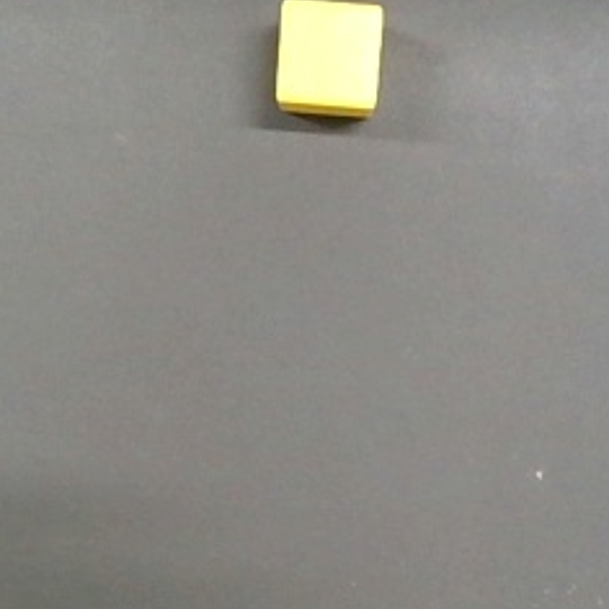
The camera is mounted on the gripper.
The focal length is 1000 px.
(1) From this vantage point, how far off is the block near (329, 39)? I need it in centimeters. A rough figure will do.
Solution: 49 centimeters
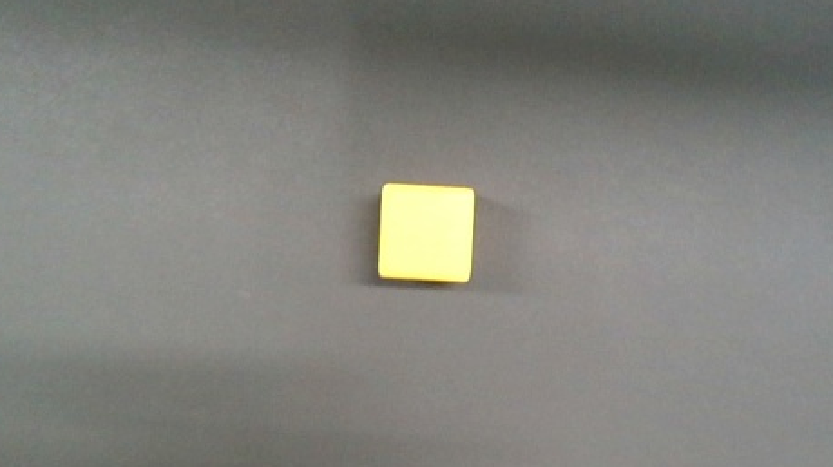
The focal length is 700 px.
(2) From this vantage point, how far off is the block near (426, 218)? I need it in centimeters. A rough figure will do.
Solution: 38 centimeters
